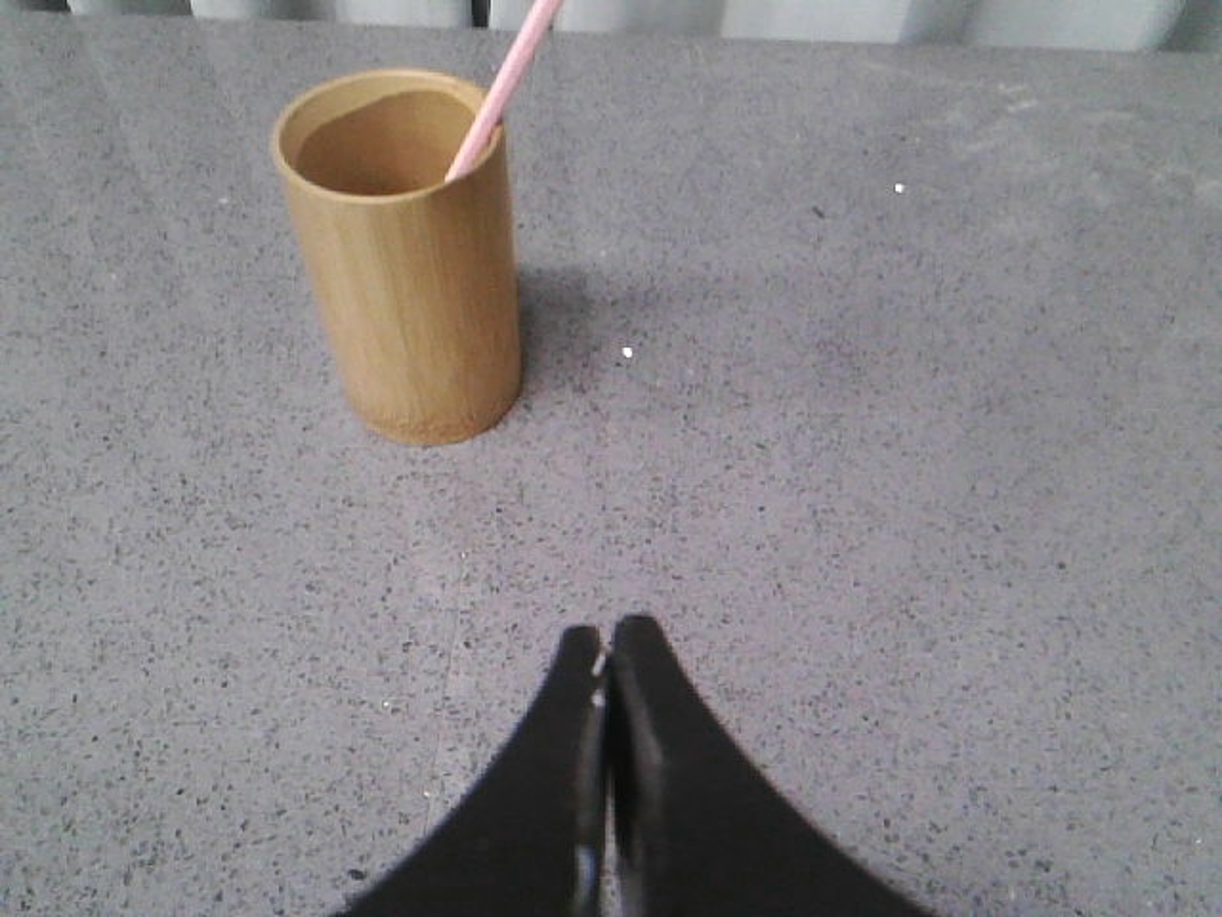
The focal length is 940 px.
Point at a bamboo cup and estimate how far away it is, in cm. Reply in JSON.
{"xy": [405, 247], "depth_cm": 31.6}
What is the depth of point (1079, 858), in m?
0.30
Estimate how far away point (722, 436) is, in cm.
41.3
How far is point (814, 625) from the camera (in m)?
0.35
